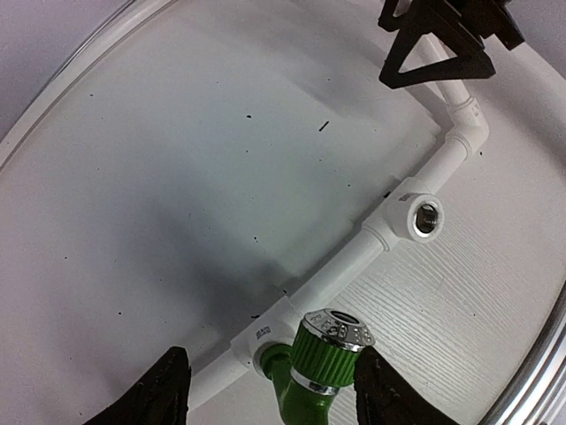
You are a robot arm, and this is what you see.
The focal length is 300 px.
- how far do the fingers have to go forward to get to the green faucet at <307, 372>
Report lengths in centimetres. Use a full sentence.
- The forward offset of the green faucet at <307, 372> from the gripper's fingertips along the gripper's axis is 1.9 centimetres.
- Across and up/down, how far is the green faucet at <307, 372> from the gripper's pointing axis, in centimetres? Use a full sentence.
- To line the gripper up with the green faucet at <307, 372> in its own frame, it should move 1.5 centimetres right and 3.8 centimetres down.
